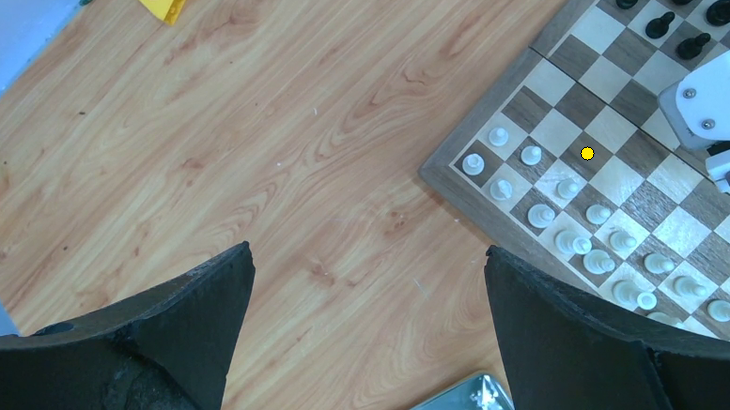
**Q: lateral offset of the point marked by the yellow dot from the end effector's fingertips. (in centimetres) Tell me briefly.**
Something like 17.6 centimeters right.

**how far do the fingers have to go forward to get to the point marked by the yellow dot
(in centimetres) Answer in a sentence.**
That'd be 16.1 centimeters.

